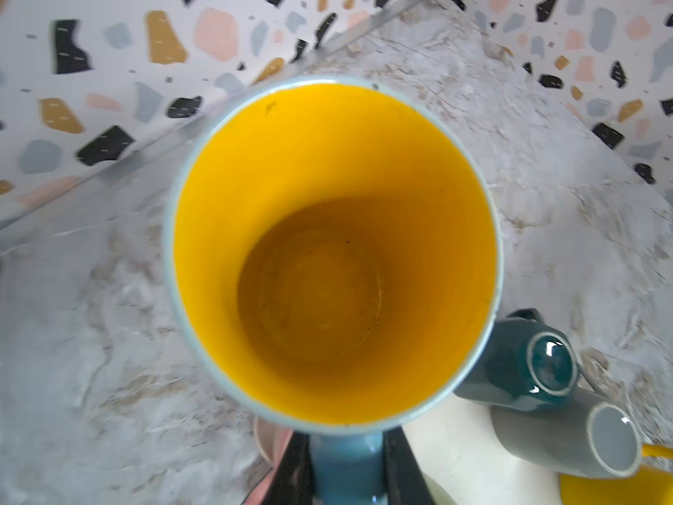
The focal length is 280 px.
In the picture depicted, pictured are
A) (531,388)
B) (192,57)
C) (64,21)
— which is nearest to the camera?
(531,388)

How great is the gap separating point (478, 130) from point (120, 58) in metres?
0.47

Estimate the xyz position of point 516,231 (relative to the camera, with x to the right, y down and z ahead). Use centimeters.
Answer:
(26.5, -2.8, 40.0)

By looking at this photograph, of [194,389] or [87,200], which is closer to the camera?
[194,389]

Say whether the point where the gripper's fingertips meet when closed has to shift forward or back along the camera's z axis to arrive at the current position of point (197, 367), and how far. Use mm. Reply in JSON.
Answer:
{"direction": "forward", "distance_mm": 195}

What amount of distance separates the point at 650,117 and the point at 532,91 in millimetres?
213

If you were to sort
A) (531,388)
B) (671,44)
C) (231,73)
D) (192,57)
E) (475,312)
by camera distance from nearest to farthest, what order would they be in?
1. (475,312)
2. (531,388)
3. (192,57)
4. (231,73)
5. (671,44)

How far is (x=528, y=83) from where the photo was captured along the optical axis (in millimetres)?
510

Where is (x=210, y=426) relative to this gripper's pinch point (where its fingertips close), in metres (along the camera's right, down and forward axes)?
(-0.124, 0.101, 0.179)

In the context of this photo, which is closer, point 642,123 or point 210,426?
point 210,426

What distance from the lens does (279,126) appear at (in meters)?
0.09

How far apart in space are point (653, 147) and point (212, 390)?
2.661 ft

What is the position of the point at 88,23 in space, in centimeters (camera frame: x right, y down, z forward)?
(-21.3, -18.4, 26.7)

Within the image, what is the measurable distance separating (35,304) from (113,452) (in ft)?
0.50

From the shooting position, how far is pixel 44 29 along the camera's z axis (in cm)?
25.0

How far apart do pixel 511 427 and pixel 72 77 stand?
537mm

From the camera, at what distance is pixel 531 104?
0.49 m

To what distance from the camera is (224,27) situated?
1.159ft

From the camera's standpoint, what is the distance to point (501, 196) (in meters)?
0.42

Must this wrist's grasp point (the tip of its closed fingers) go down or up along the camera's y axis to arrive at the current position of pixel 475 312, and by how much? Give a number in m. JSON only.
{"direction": "up", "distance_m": 0.040}

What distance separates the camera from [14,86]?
0.852 ft

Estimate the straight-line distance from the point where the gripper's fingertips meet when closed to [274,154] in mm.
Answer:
88

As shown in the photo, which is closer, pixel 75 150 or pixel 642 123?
pixel 75 150

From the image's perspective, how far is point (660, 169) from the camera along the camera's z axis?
51.2 centimetres

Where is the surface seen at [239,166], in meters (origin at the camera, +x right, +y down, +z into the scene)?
(-0.029, -0.024, 0.087)

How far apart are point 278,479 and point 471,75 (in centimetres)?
59.8

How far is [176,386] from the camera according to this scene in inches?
10.94
